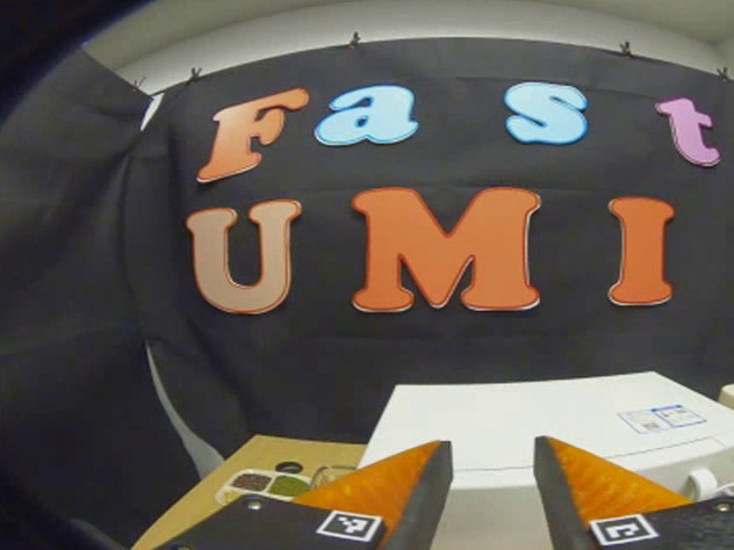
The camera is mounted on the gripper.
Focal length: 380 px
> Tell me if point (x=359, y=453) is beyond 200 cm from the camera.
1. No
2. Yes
1.
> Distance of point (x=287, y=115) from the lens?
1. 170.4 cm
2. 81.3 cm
2.
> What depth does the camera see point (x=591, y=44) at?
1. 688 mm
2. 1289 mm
1.
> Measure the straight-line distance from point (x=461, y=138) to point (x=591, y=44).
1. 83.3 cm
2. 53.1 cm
2.
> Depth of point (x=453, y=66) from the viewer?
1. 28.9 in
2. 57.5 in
1.
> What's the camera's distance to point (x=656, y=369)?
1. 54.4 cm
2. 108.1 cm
1.
